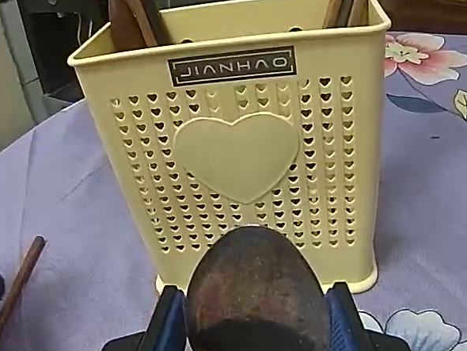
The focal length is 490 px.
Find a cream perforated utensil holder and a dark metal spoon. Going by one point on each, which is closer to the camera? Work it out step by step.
Cream perforated utensil holder: at (256, 122), depth: about 21.3 cm
Dark metal spoon: at (256, 301), depth: about 11.3 cm
Depths: 11.3 < 21.3
Closer: dark metal spoon
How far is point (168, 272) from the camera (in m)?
0.28
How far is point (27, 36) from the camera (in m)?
0.99
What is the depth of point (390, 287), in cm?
27.1
